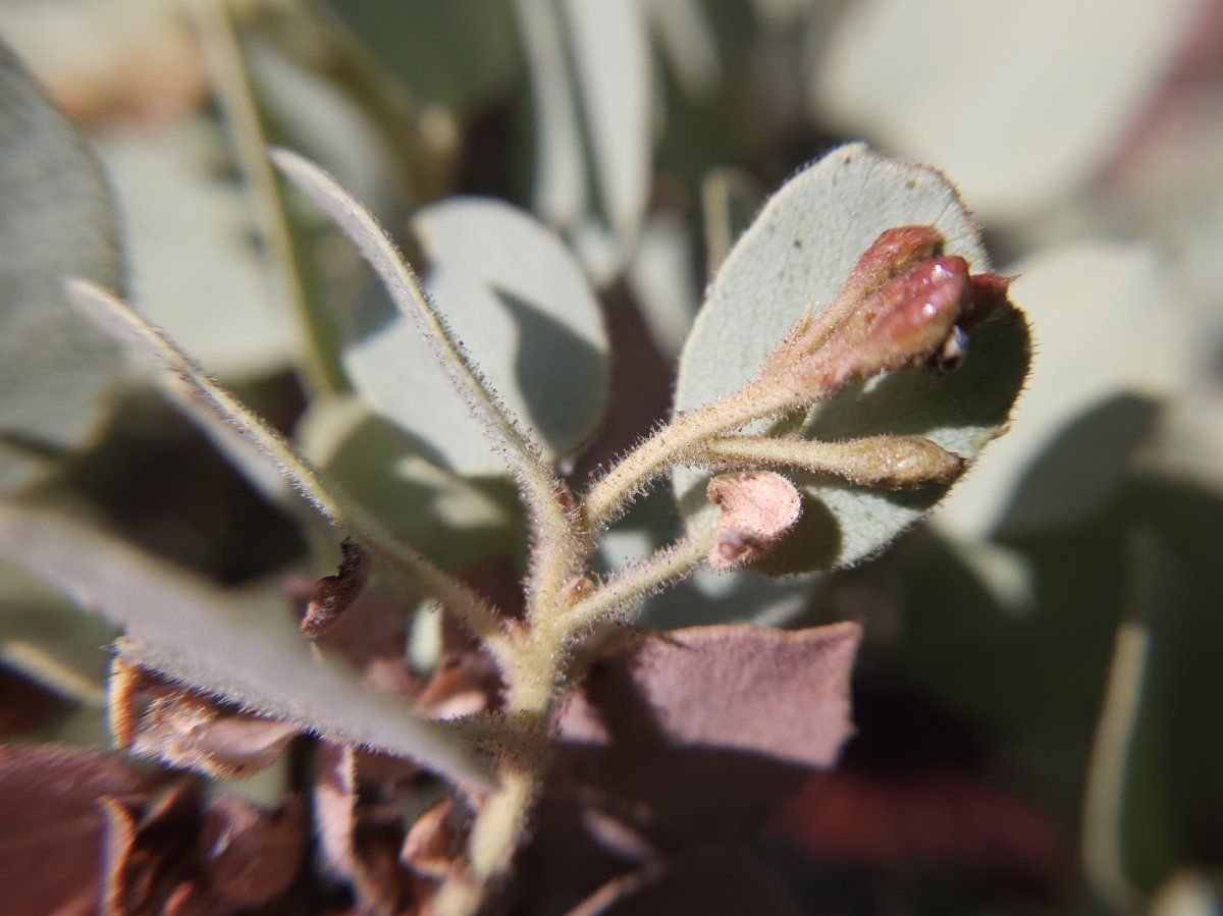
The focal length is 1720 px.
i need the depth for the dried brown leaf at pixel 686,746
Its depth is about 10.3cm.
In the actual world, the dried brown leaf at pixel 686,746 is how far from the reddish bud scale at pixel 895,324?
About 3.2cm.
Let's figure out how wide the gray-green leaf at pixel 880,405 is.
I'd say 2.2cm.
